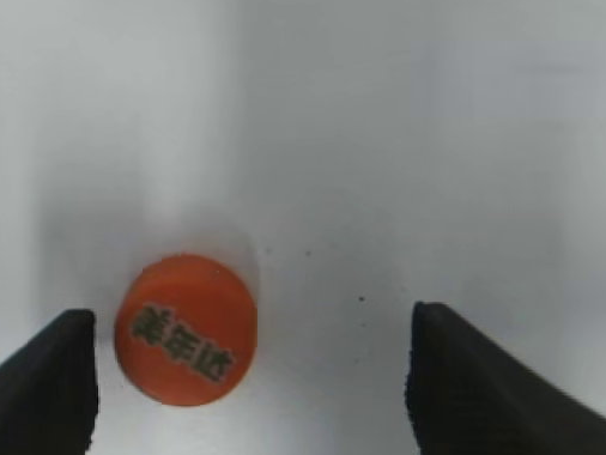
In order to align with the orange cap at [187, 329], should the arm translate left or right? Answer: Left.
